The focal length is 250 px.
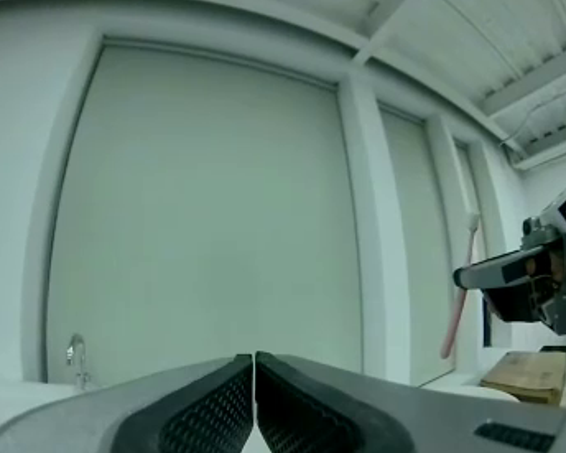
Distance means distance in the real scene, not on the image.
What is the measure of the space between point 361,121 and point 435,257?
45.84 inches

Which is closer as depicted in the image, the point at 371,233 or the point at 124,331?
the point at 124,331

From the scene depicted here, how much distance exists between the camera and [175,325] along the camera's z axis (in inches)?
35.84

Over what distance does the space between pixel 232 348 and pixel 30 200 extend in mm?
1012

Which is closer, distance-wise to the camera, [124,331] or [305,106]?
[124,331]

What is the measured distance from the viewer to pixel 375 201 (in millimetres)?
1405

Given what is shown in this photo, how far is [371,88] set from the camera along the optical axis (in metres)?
1.706

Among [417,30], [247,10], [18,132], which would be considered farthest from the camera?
[417,30]

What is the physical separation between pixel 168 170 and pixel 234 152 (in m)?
0.351

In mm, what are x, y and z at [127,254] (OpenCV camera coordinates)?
(-631, 115, 885)

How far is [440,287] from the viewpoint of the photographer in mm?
1789

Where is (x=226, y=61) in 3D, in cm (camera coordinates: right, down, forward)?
(-32.2, -103.2, 135.8)

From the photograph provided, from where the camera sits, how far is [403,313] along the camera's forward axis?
1.329 m

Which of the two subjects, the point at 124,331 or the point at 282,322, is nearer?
the point at 124,331

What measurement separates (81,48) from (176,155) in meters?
0.741

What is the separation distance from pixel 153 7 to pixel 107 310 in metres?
1.628

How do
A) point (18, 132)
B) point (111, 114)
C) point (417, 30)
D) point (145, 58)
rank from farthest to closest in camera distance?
point (417, 30)
point (145, 58)
point (111, 114)
point (18, 132)

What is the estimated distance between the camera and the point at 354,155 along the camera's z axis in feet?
5.094

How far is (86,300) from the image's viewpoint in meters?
0.767

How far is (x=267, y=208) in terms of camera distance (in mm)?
1238

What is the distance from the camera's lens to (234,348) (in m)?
1.000

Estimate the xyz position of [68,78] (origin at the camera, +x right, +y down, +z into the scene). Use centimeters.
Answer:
(-91.6, -67.5, 75.2)

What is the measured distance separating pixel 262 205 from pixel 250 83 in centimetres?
79.8
